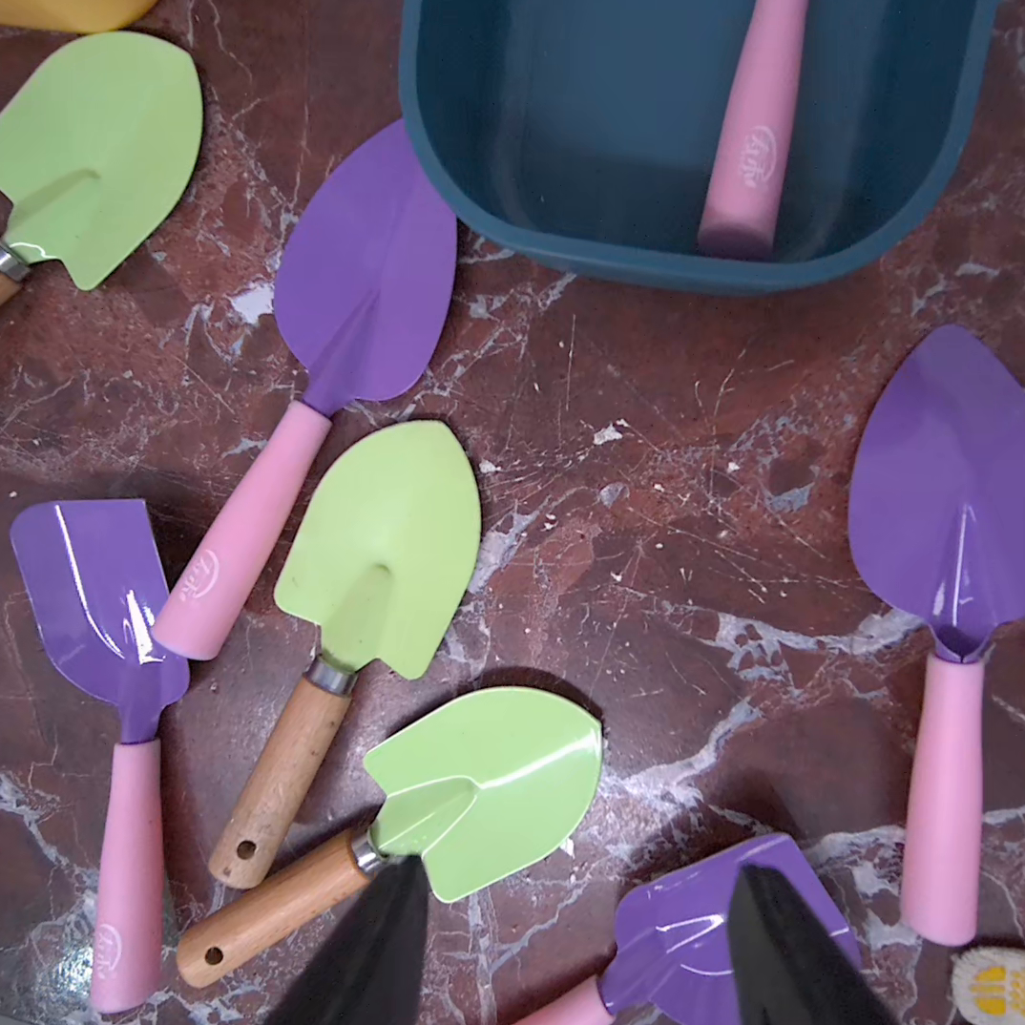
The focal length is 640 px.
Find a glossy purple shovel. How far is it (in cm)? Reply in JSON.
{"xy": [83, 547], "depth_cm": 26.8}
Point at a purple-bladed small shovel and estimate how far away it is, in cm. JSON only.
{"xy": [668, 968], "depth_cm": 26.9}
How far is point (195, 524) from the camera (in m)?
0.284
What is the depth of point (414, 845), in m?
0.277
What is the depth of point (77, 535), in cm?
26.8
